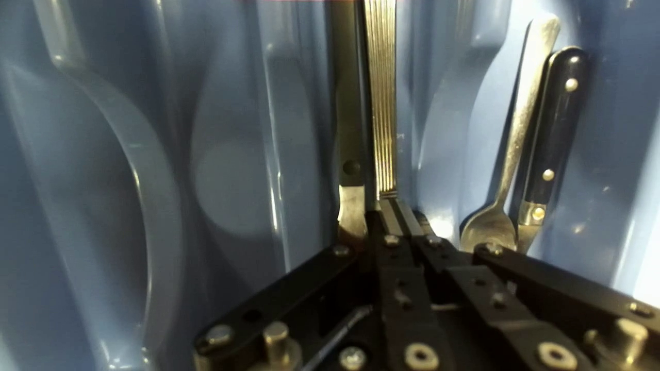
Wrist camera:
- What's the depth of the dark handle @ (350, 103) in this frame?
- about 15.5 centimeters
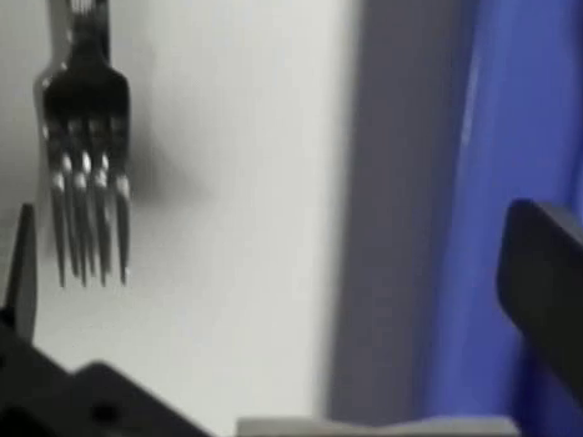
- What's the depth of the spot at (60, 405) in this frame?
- about 9.1 centimeters
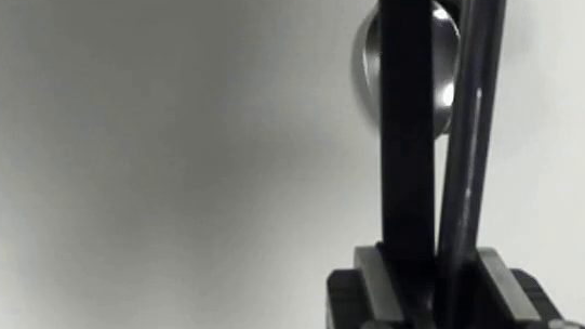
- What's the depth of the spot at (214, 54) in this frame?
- about 34.0 centimeters
